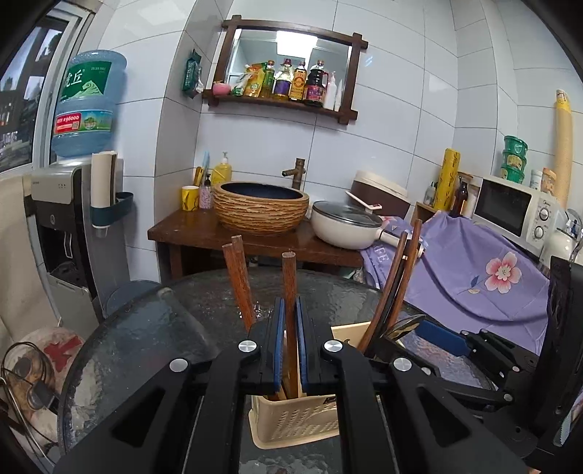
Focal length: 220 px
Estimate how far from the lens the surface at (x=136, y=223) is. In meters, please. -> 0.740
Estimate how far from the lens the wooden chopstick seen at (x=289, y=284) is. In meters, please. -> 0.125
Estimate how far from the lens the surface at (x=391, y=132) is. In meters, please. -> 1.031
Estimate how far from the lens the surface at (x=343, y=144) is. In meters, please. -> 1.056
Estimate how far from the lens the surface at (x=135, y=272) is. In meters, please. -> 0.825
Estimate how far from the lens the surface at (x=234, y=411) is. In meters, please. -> 0.048
